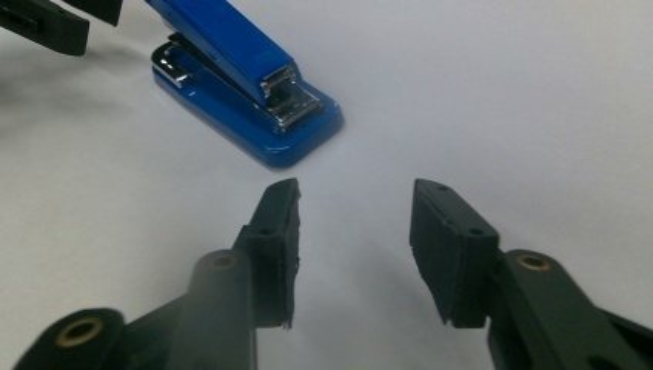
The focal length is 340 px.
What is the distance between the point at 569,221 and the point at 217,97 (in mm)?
175

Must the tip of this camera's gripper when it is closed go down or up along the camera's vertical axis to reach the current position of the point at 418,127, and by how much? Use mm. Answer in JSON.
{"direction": "up", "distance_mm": 36}

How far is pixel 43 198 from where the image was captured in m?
0.165

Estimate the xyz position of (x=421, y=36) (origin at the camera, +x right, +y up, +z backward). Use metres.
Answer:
(0.064, 0.100, -0.225)

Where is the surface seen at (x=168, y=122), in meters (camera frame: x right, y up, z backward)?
(-0.091, 0.036, -0.192)

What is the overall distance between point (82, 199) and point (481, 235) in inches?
6.98

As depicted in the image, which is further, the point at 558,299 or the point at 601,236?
the point at 601,236

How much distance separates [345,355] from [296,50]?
19.0 cm

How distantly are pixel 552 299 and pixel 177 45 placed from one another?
0.214 m

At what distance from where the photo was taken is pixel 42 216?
158 mm

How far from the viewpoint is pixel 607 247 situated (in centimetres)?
12.4

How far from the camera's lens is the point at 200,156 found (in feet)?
0.565

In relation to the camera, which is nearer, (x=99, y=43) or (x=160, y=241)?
(x=160, y=241)

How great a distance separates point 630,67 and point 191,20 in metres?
0.237

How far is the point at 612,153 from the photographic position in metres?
0.150

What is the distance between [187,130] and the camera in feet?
0.611

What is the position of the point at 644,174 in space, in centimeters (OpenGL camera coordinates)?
(13.6, 0.4, -14.2)

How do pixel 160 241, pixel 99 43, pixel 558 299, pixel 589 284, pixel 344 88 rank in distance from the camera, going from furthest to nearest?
pixel 99 43, pixel 344 88, pixel 160 241, pixel 589 284, pixel 558 299

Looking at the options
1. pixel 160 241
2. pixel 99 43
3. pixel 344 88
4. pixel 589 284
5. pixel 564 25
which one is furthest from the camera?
pixel 99 43

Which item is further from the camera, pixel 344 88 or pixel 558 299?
pixel 344 88

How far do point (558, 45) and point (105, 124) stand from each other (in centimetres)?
27.7

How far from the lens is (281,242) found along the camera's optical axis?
7.1 cm

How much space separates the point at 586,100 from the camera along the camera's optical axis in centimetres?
17.2

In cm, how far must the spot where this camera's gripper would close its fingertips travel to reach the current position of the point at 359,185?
4.0

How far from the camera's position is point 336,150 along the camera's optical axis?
16.7 centimetres

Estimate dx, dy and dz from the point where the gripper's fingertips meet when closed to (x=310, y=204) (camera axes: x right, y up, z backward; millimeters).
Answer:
(-16, -2, -36)

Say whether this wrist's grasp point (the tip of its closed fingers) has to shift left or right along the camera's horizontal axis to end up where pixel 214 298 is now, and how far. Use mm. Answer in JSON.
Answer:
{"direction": "left", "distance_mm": 28}
